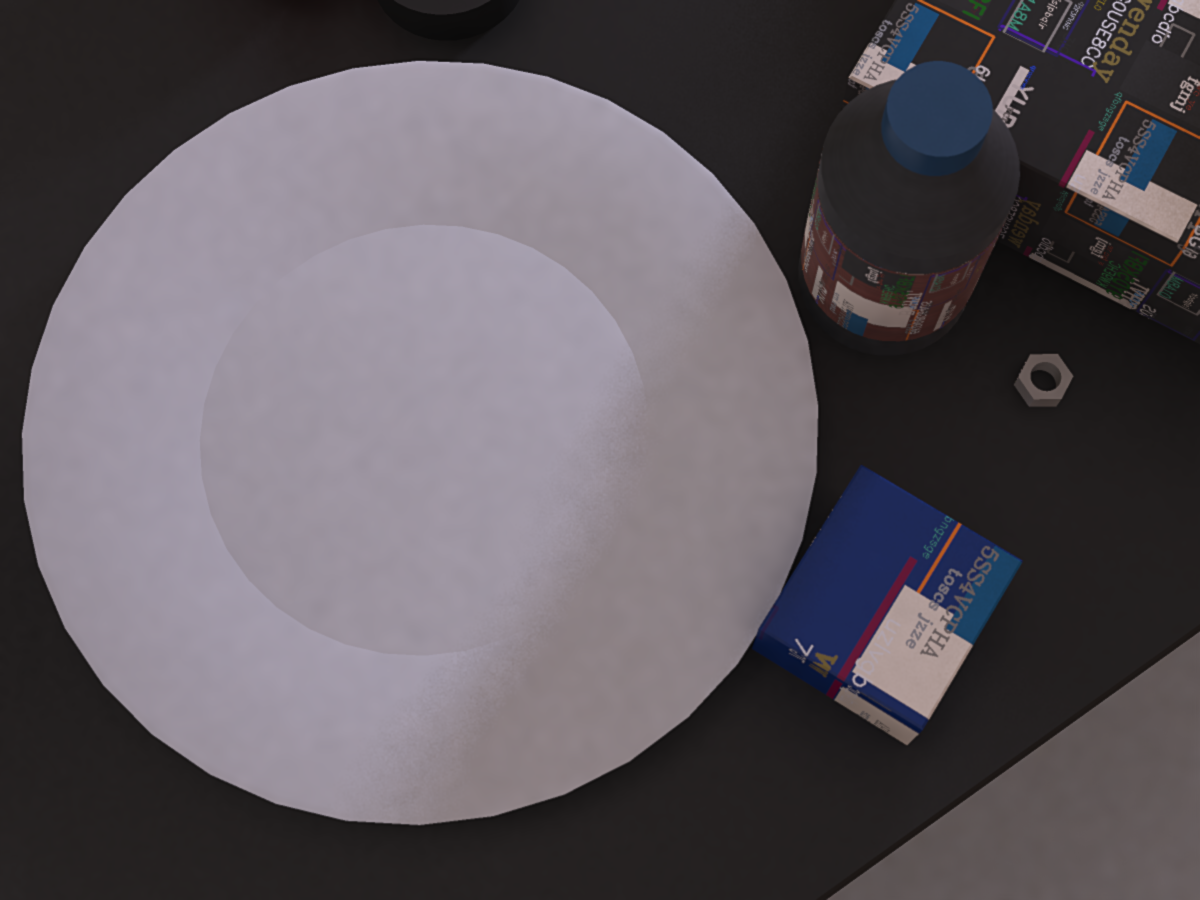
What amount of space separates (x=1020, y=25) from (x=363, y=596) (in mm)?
286

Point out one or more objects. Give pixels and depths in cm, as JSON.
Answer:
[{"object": "bottle", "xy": [906, 209], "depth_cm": 55.2}, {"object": "nut", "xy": [1049, 366], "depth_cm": 63.9}]

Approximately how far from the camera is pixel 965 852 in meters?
1.229

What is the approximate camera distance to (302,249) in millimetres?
657

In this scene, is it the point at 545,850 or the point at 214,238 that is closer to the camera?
the point at 545,850

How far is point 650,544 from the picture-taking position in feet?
2.042

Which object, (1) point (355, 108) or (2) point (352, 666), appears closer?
(2) point (352, 666)

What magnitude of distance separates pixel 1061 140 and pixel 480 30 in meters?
0.215

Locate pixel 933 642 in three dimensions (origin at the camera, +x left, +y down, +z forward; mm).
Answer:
(-103, 60, 581)

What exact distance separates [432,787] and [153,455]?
0.490 feet

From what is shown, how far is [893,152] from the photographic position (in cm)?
54.1

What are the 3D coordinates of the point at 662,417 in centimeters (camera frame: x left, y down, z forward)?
(-2.1, -1.1, 63.7)

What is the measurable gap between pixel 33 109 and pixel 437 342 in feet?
0.577

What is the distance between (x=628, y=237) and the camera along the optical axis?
650mm

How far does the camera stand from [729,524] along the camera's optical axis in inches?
24.31

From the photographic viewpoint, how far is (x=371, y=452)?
2.089 ft

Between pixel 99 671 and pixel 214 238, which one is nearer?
pixel 99 671

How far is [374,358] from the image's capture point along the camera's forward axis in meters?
0.646
